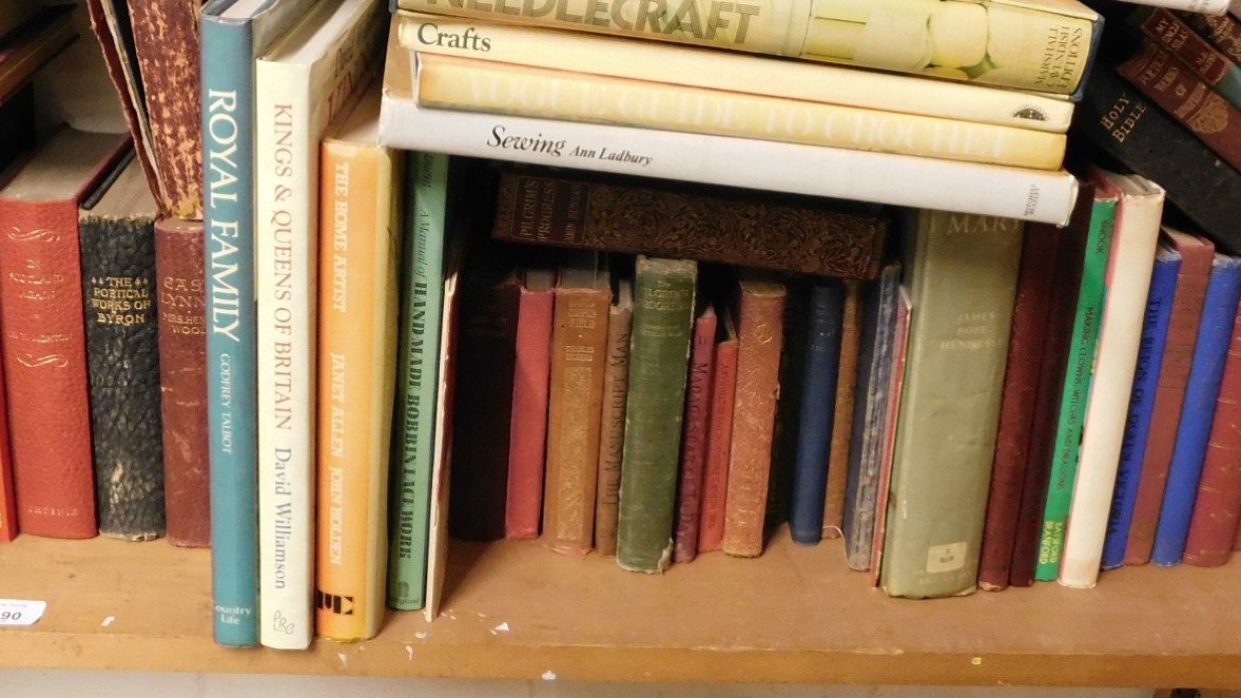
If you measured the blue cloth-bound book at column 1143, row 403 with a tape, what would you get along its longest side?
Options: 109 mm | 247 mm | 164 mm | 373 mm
164 mm
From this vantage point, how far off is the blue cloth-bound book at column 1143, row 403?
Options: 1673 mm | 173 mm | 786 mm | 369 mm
786 mm
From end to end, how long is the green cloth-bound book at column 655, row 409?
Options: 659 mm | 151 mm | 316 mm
151 mm
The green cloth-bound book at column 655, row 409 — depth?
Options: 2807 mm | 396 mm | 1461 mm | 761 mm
761 mm
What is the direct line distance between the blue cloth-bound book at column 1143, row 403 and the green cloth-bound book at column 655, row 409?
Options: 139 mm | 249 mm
249 mm
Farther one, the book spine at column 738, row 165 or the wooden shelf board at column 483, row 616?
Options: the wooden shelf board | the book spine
the wooden shelf board
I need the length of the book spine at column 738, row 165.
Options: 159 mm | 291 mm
291 mm
